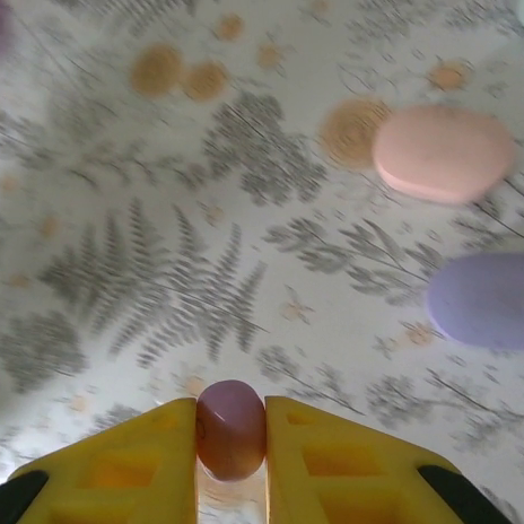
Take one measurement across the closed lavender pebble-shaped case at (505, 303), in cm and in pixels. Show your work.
Real size ≈ 3.9 cm
Edges: (505, 253), (505, 349)
Size in pixels = 349 − 253 = 96 px
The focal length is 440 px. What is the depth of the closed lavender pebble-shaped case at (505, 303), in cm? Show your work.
Depth = focal length × real size ÷ size in pixels = 440 × 3.9 ÷ 96 = 17.9 cm
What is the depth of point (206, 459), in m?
0.090
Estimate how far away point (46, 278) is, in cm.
29.9
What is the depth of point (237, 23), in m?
0.286
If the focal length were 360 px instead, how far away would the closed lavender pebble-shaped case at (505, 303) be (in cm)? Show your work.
Depth = focal length × real size ÷ size in pixels = 360 × 3.9 ÷ 96 = 14.6 cm
